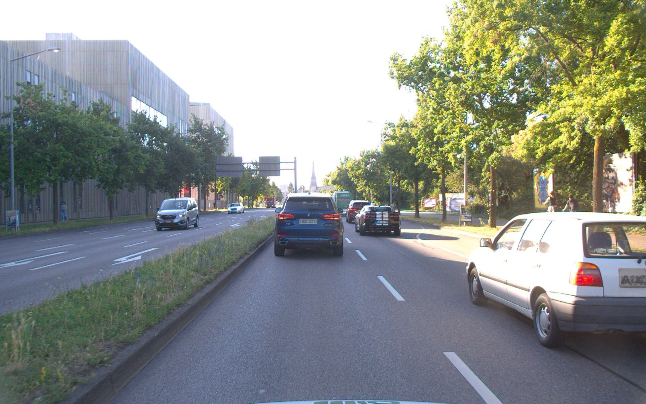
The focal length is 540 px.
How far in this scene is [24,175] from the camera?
109 ft

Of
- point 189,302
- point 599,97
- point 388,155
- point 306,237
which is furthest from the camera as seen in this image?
point 388,155

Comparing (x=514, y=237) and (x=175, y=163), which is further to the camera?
(x=175, y=163)

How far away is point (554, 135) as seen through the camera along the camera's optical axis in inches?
852

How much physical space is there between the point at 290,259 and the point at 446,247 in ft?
21.2

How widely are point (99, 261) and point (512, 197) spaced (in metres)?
38.0

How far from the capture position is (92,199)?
58941 millimetres

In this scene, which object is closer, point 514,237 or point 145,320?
point 145,320

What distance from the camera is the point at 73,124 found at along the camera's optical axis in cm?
3432

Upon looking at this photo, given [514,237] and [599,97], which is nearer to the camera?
[514,237]

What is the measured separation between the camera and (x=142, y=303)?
6645 mm

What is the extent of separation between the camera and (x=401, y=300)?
8.70 metres

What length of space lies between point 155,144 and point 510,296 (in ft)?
175

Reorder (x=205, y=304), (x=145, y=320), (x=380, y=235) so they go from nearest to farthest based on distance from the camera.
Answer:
(x=145, y=320) → (x=205, y=304) → (x=380, y=235)

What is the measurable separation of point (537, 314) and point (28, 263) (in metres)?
13.5

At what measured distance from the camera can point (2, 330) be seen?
17.5 feet

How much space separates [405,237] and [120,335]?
1913 cm

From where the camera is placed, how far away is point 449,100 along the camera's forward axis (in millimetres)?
28341

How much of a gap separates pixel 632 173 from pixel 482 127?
7706 mm

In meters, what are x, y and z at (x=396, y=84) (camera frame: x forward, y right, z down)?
(27.64, 3.45, -5.52)

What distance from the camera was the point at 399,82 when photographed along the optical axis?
1103 inches

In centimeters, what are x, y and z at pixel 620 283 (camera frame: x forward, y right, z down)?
(496, 267, 74)

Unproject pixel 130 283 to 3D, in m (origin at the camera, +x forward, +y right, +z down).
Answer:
(8.38, -3.05, 1.24)
